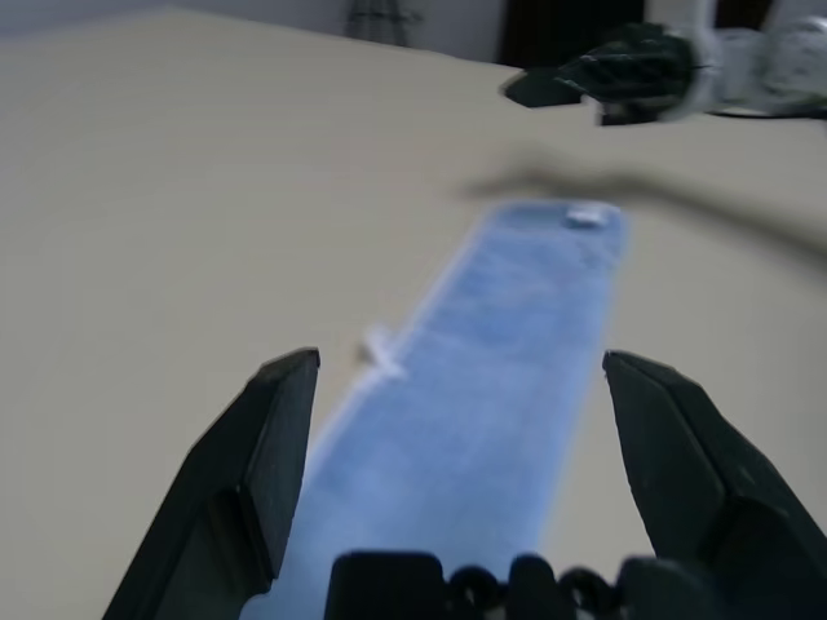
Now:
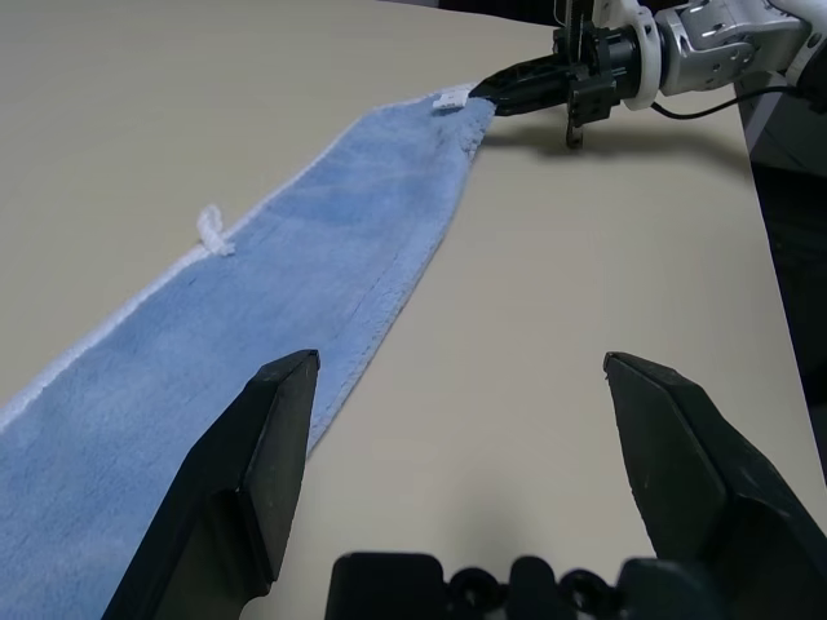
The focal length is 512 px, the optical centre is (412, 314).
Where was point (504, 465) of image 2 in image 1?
hidden
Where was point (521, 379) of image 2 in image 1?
hidden
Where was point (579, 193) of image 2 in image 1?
[702, 301]
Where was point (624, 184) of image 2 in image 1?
[744, 291]
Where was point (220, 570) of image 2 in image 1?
on the gripper
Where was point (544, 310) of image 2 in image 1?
hidden
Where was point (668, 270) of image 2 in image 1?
[800, 390]
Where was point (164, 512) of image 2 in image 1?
on the gripper
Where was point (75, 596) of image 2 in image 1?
out of view
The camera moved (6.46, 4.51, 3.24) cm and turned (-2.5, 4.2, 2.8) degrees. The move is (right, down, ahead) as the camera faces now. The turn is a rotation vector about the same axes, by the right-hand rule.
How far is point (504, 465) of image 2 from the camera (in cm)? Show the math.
Same point in image 1: hidden, so can't triangulate
Depth ≈ 19.4 cm
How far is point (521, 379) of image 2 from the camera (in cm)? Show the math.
Same point in image 1: hidden, so can't triangulate
Depth ≈ 22.3 cm
